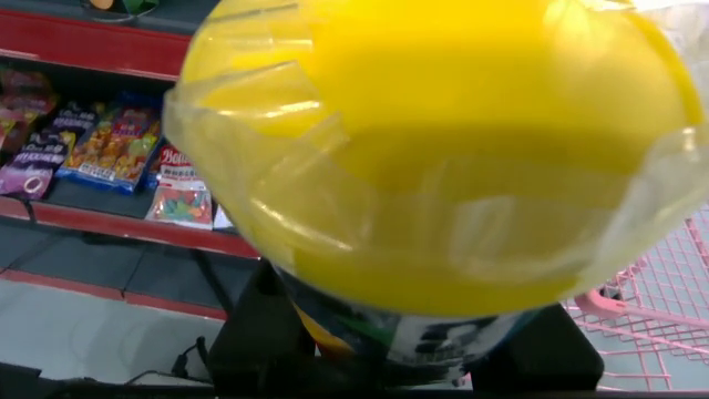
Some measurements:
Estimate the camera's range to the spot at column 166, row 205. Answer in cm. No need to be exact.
It's 69 cm away.

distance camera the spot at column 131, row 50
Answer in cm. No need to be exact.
The depth is 33 cm.

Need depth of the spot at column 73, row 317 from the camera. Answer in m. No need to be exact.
It's roughly 1.05 m from the lens.

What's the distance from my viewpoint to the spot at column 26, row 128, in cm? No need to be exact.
The depth is 76 cm.

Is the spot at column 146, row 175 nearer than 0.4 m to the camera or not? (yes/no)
no

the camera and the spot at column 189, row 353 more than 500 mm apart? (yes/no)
yes

